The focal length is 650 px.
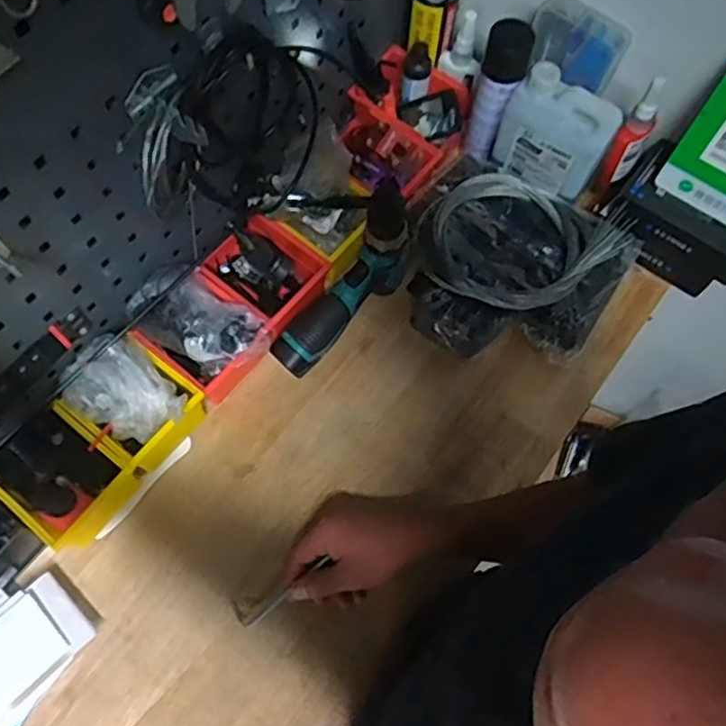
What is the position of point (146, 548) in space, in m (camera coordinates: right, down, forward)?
(-0.228, 0.195, 0.682)

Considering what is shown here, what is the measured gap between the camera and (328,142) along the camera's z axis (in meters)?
0.711

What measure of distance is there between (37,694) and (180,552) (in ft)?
0.587

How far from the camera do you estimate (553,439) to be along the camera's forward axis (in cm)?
72.9

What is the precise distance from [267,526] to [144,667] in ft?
0.594

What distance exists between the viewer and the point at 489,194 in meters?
0.783

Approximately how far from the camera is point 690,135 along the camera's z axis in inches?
28.03

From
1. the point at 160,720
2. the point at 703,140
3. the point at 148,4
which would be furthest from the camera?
the point at 703,140

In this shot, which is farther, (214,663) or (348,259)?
(348,259)

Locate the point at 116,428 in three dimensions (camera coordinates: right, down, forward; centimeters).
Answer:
(-25.1, 6.7, 66.3)

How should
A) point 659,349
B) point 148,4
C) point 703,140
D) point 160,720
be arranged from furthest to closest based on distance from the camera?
point 659,349, point 703,140, point 160,720, point 148,4

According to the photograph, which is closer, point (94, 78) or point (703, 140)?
point (94, 78)

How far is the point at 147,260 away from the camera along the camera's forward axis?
0.707 m

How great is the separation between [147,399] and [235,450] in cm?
11.5

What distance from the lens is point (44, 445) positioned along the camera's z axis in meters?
0.676

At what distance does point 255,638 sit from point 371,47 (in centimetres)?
73.2

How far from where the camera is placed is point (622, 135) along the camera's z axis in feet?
2.388

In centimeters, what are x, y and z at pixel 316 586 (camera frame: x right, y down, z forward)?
(-4.5, 21.9, 63.3)

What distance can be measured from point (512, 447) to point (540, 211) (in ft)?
0.917

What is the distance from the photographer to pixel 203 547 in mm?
684

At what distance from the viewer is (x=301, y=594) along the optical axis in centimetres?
63.7

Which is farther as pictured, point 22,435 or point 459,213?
point 459,213

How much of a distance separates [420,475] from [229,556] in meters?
0.224
